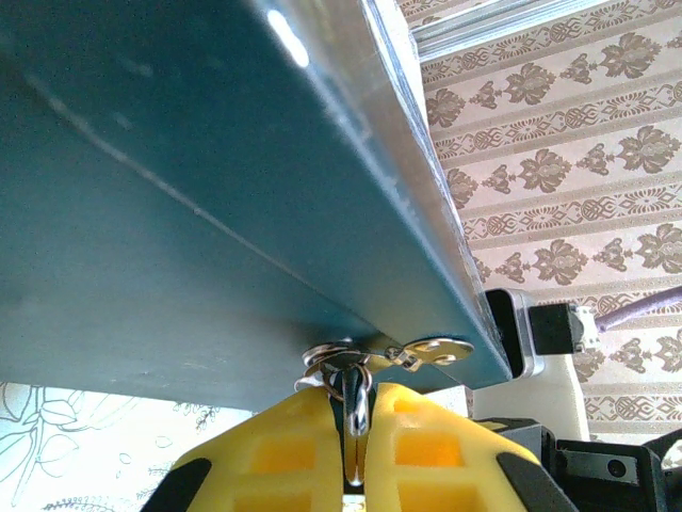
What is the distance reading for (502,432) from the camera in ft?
0.454

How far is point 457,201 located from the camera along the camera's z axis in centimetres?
68.0

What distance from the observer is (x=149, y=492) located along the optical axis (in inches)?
4.71

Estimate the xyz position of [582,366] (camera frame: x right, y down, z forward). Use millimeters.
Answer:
(341, 157, 591)

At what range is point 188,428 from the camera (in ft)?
0.446

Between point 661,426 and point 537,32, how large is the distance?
0.599m

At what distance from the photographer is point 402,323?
7.5cm

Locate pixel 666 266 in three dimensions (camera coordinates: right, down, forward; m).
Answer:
(0.439, 0.013, 0.560)

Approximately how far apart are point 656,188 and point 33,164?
2.327 ft

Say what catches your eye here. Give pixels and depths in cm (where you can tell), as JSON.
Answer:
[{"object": "padlock", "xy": [356, 403], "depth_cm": 7.5}, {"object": "silvery ring", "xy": [329, 357]}, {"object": "box", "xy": [213, 213], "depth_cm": 4.5}]

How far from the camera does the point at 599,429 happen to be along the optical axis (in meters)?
0.576

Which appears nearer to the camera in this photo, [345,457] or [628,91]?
[345,457]

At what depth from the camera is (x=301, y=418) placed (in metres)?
0.076

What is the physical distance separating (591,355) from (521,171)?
0.290 metres

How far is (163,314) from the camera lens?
69mm

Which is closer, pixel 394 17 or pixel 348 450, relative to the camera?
pixel 348 450

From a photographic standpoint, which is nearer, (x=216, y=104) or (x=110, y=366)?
(x=216, y=104)

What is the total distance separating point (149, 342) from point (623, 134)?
2.294ft
